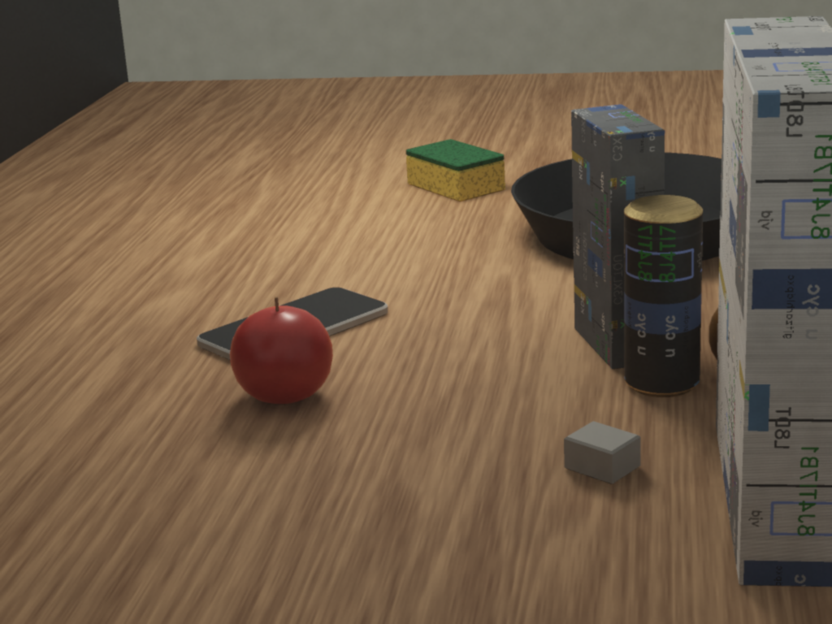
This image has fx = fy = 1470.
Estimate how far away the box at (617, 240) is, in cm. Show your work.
Real span ≈ 19.4 cm
Endpoints: (617, 105), (617, 368)
Span in the image = 368 - 105 = 263 px
Distance = focal length × real span / span in the image = 1470 × 19.4 / 263 = 108.4 cm
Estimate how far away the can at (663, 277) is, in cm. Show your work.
Real span ≈ 14.0 cm
Endpoints: (663, 195), (663, 396)
Span in the image = 396 - 195 = 201 px
Distance = focal length × real span / span in the image = 1470 × 14.0 / 201 = 102.4 cm
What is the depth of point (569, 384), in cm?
105.9
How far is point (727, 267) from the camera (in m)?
0.870
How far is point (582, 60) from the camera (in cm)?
357.9
